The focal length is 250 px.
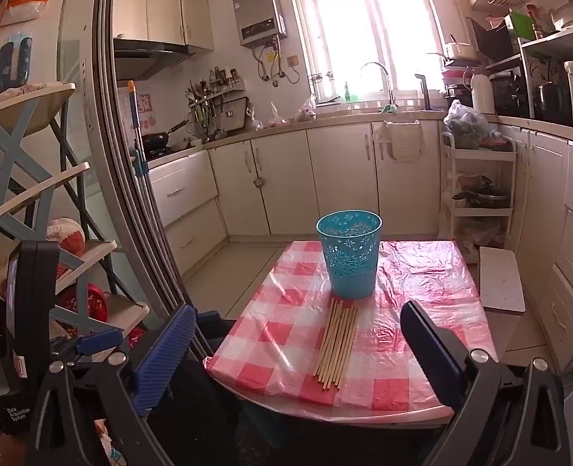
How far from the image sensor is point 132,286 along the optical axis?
2.052ft

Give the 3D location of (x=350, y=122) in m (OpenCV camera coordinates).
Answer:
(0.342, -0.601, 1.240)

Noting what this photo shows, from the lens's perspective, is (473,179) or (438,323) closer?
(438,323)

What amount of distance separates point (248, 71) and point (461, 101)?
1654 millimetres

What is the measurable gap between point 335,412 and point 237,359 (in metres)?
0.20

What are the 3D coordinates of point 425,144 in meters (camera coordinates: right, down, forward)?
(0.723, -0.470, 1.115)

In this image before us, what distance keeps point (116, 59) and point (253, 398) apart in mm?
1772

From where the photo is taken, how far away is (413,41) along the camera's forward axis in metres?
1.30

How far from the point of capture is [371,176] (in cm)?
133.0

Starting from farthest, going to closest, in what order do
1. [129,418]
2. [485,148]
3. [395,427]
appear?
[485,148] > [395,427] > [129,418]

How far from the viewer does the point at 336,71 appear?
163.2cm

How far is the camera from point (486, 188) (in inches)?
37.35

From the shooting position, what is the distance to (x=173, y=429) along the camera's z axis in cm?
25.4

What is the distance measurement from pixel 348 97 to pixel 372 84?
0.708 ft

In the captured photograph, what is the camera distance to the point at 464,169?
105.2 centimetres

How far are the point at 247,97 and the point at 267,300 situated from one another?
1865mm

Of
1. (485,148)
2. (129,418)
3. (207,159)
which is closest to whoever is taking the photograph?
(129,418)

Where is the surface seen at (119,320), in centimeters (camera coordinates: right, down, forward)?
(-37.6, 19.2, 44.5)

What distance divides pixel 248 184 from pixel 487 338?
1.55 meters

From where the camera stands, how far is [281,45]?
1589 mm

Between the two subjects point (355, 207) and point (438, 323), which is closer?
point (438, 323)

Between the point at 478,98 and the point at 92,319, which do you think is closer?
the point at 92,319

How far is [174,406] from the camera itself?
0.29 metres
